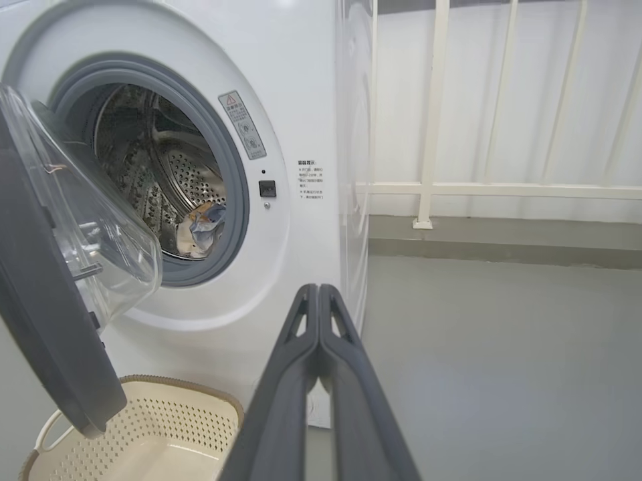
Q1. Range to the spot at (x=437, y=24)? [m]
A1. 0.917 m

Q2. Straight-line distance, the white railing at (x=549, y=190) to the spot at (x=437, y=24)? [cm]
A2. 63.9 cm

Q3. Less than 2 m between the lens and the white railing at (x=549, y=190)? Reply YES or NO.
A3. YES

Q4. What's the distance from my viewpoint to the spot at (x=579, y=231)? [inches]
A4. 45.7 in

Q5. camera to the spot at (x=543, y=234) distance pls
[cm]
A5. 115.9 cm

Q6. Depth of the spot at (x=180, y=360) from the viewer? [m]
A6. 0.566 m

